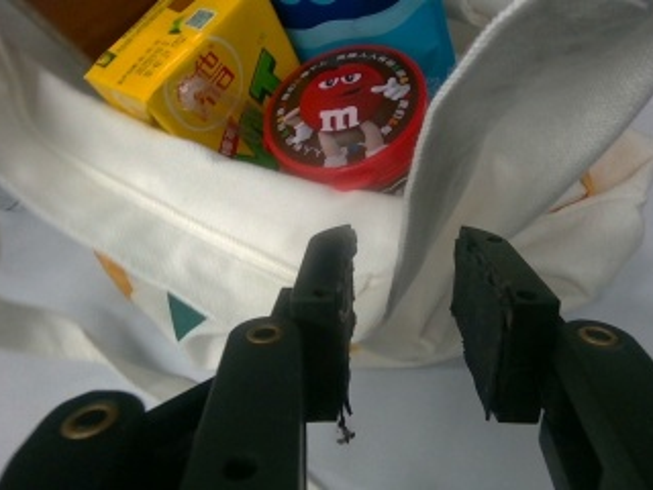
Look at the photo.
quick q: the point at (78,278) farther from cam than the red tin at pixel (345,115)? yes
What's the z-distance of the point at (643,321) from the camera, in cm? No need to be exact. 17
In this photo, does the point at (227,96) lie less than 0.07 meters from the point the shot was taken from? no
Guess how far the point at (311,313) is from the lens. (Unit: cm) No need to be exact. 8
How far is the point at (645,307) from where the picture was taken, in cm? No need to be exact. 17
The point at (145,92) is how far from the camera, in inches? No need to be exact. 6
